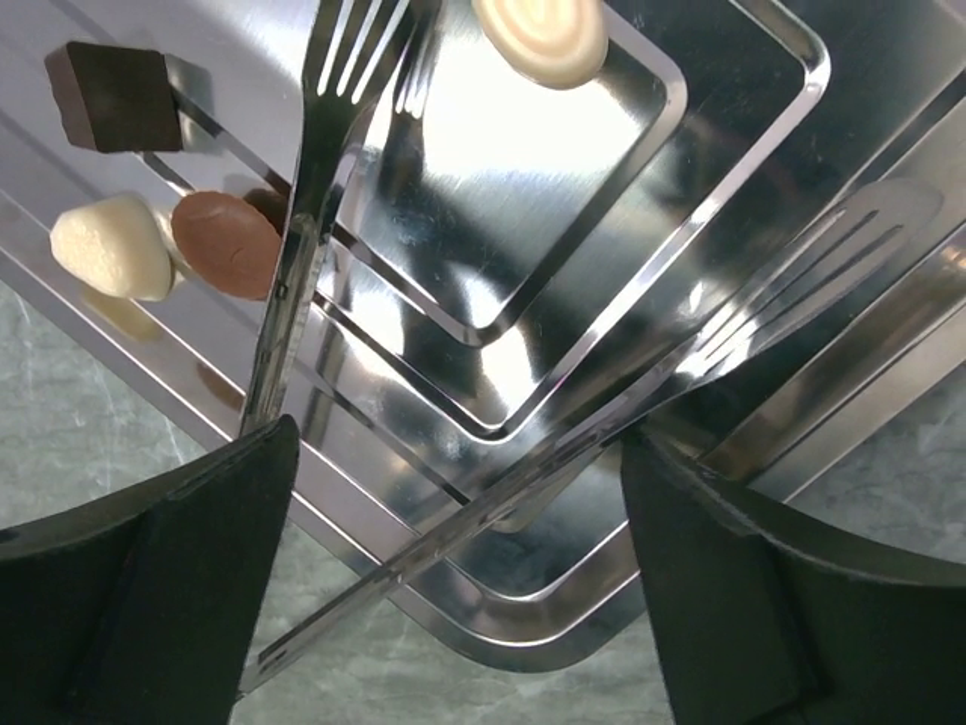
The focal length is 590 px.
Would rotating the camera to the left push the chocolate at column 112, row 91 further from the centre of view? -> no
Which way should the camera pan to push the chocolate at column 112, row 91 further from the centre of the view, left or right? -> right
